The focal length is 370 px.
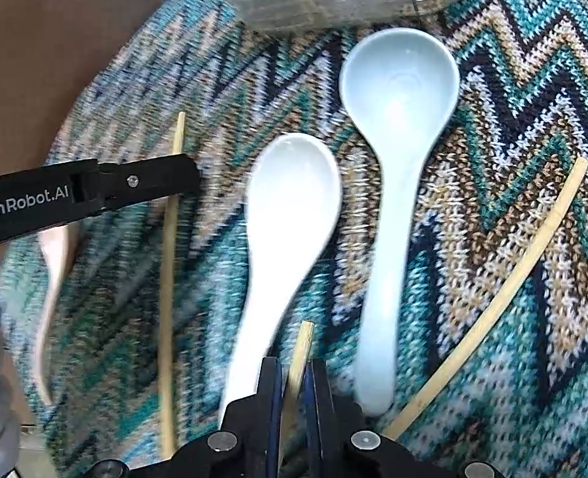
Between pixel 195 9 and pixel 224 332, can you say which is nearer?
pixel 224 332

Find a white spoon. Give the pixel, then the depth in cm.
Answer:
(285, 227), 14.8 cm

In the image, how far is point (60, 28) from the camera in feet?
0.882

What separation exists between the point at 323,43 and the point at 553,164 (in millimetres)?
135

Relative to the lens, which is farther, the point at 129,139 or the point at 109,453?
the point at 129,139

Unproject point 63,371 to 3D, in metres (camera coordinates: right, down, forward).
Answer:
(-0.157, 0.086, 0.203)

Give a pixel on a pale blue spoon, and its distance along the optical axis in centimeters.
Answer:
[395,107], 14.0 centimeters

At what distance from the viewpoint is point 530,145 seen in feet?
0.400

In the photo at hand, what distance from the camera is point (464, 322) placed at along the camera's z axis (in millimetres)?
115

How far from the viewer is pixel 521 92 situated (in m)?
0.129

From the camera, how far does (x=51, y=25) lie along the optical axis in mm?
260

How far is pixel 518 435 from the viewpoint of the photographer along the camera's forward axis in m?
0.093

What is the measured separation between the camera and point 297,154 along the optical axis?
0.482 ft

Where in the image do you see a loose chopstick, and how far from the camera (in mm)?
(493, 310), 109 mm

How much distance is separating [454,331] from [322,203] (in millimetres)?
68

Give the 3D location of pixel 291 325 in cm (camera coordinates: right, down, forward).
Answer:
(-0.1, 3.4, 14.3)

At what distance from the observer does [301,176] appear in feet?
0.479

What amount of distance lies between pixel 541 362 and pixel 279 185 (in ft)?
0.395

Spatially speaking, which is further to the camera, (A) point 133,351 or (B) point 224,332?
(A) point 133,351

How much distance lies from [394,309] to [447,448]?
53 mm
